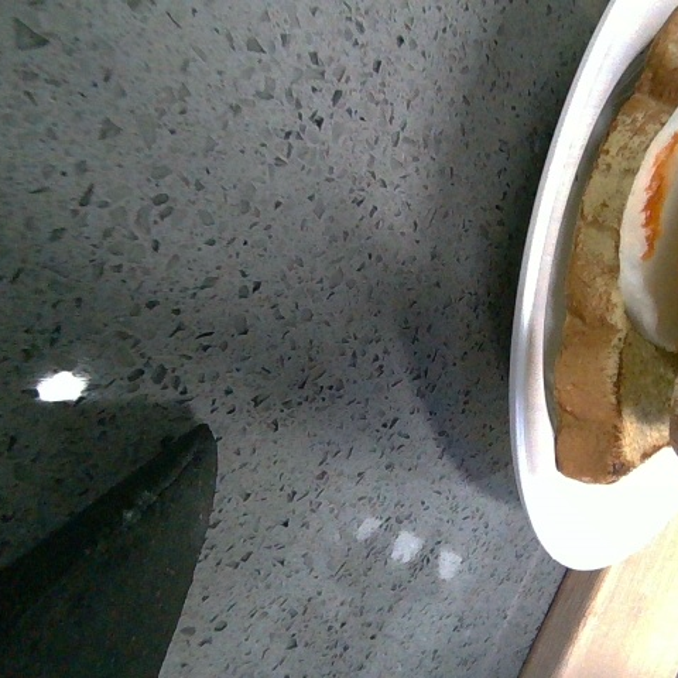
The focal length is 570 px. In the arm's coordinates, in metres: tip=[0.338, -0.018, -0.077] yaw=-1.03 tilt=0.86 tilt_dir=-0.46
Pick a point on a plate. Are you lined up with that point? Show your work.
Plate: at (589, 526)
Going straight down, the gripper lands at: (339, 418)
Error right in the picture: about 0.091 m
Error up in the picture: about -0.045 m
Picture right, in the arm's axes = (cos(yaw), sin(yaw)) = (cos(-1.03), sin(-1.03)) = (0.515, -0.857)
Picture up, in the arm's axes = (-sin(yaw), cos(yaw)) = (0.857, 0.515)
Move = error right * picture right + error up * picture up = 0.091 * (0.515, -0.857) + (-0.045) * (0.857, 0.515) = (0.008, -0.101) m
Target = tip + move = (0.338, -0.018) + (0.008, -0.101) = (0.346, -0.119) m
Distance to move = sqrt(0.008^2 + (-0.101)^2) = 0.101 m
Lined up (within 0.02 m)? 0.101 >= 0.02, so no
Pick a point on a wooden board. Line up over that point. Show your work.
Wooden board: at (620, 620)
Going straight down, the gripper lands at: (339, 418)
Error right in the picture: about 0.167 m
Error up in the picture: about -0.118 m
Picture right, in the arm's axes = (cos(yaw), sin(yaw)) = (cos(-1.03), sin(-1.03)) = (0.515, -0.857)
Picture up, in the arm's axes = (-sin(yaw), cos(yaw)) = (0.857, 0.515)
Move = error right * picture right + error up * picture up = 0.167 * (0.515, -0.857) + (-0.118) * (0.857, 0.515) = (-0.015, -0.204) m
Target = tip + move = (0.338, -0.018) + (-0.015, -0.204) = (0.323, -0.222) m
Distance to move = sqrt((-0.015)^2 + (-0.204)^2) = 0.205 m
Lined up before the move (within 0.02 m)? 0.205 >= 0.02, so no
